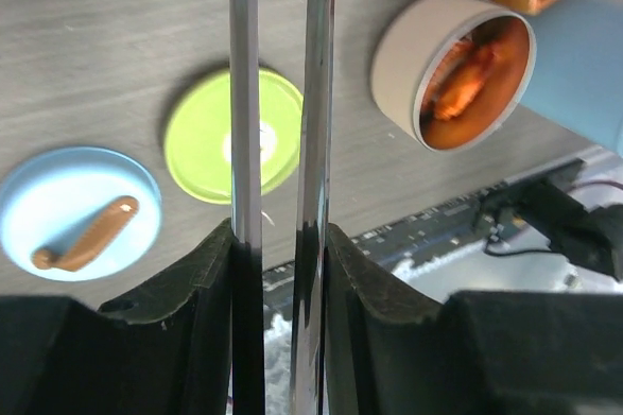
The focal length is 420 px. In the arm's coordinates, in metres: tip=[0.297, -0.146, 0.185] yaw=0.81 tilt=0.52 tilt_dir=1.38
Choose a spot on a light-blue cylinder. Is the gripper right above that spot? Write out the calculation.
Light-blue cylinder: pixel (574, 88)
Where the gripper would land: (168, 71)
Gap right in the image ≈ 0.302 m
Gap up in the image ≈ -0.029 m
Image right, in the arm's axes = (cos(yaw), sin(yaw)) = (cos(0.81), sin(0.81)) = (0.689, 0.724)
Image up, in the arm's axes = (-sin(yaw), cos(yaw)) = (-0.724, 0.689)
Move = gap right · image right + gap up · image up = 0.302 · (0.689, 0.724) + (-0.029) · (-0.724, 0.689) = (0.229, 0.199) m
Target = tip + move = (0.297, -0.146) + (0.229, 0.199) = (0.526, 0.053) m
Length of the move = √(0.229² + 0.199²) = 0.303 m
Lined up (within 0.02 m)? 0.303 ≥ 0.02, so no
